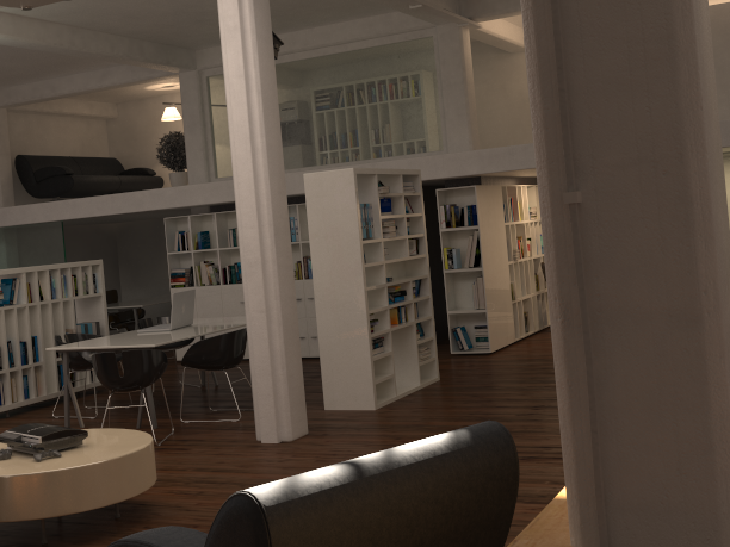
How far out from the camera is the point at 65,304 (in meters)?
14.6

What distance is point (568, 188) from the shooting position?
2677 mm

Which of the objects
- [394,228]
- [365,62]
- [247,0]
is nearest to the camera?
[247,0]

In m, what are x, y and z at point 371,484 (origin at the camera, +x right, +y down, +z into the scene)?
(0.02, 0.81, 4.11)

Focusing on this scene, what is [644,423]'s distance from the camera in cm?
267

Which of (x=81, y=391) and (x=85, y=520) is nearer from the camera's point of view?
(x=85, y=520)

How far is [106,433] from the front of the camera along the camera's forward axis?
27.6ft

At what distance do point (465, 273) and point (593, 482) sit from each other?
528 inches

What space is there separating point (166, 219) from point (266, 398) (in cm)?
819

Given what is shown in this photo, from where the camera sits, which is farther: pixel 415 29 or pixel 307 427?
pixel 415 29

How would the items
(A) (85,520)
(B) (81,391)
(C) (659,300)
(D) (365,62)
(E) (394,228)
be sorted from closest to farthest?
1. (C) (659,300)
2. (A) (85,520)
3. (E) (394,228)
4. (B) (81,391)
5. (D) (365,62)

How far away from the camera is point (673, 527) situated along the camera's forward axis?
8.75 feet

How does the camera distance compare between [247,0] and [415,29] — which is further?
[415,29]

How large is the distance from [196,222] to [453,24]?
17.8ft

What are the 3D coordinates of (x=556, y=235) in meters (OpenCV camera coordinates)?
(0.48, -0.10, 2.73)

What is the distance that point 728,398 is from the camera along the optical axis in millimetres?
2626

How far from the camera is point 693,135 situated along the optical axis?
8.49 feet

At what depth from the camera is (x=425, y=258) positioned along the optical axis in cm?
1359

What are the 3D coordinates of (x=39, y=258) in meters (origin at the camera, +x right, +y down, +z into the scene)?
(-5.97, -0.28, 19.07)

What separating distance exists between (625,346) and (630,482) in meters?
0.34

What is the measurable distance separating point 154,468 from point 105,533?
2.01 feet

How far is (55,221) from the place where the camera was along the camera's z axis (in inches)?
723

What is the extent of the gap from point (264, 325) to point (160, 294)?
44.3 ft
